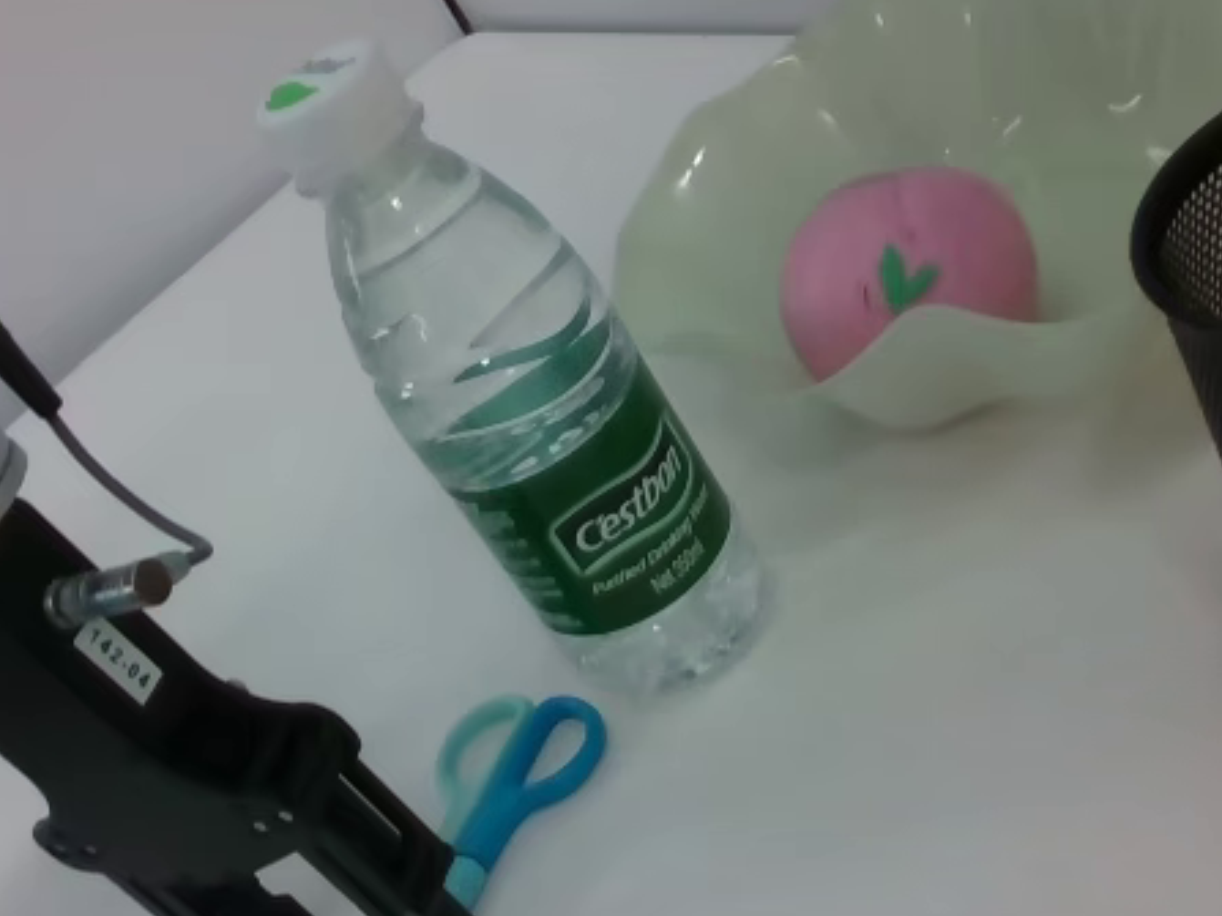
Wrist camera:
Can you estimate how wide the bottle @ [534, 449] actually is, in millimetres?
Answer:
About 55 millimetres, judging by the image.
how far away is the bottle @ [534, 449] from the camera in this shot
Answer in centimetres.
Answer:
Approximately 37.1 centimetres.
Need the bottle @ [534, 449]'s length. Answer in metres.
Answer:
0.180 metres or so.
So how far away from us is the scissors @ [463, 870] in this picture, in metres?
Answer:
0.413 metres from the camera.
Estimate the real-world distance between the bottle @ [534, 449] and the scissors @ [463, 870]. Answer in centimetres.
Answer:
Just about 11.2 centimetres.
